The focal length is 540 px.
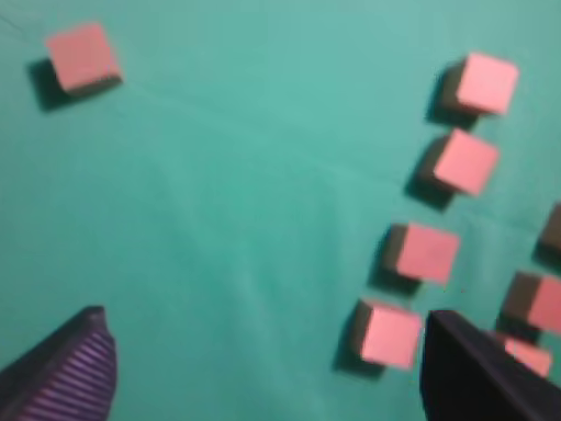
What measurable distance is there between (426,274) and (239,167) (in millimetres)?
126

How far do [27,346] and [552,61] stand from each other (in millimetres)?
367

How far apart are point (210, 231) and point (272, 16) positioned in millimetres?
137

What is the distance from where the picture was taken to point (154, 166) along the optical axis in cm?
32.0

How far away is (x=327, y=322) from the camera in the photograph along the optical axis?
33.6 centimetres

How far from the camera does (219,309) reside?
1.075ft

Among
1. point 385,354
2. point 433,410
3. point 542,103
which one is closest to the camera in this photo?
point 433,410

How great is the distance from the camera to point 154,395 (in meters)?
0.325

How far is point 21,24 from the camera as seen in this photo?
30.6 cm

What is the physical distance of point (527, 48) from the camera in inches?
13.66

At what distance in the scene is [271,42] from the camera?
32.6 centimetres

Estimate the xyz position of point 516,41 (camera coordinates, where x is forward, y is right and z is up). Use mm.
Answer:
(346, 151, 109)

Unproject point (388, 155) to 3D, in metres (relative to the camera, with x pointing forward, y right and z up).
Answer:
(0.337, 0.067, 0.035)

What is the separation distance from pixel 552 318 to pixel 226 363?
0.636 ft

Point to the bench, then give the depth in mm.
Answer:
(245, 216), 328 mm

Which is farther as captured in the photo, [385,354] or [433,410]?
[385,354]

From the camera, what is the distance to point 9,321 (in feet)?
1.021

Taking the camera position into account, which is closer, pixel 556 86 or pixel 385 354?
pixel 385 354
